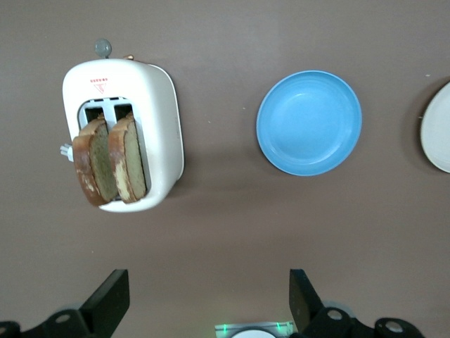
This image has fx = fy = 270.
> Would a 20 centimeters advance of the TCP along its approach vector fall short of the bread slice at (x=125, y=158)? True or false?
False.
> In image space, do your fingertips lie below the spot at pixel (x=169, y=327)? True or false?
False.
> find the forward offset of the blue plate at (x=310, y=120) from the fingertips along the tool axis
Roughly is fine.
Around 38 centimeters.
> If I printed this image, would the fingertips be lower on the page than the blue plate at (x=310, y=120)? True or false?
True.
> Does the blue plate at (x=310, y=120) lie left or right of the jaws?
Right.
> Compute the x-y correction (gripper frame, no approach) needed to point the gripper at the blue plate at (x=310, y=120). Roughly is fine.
Right 17 centimeters, up 13 centimeters.
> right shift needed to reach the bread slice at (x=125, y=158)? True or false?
False.
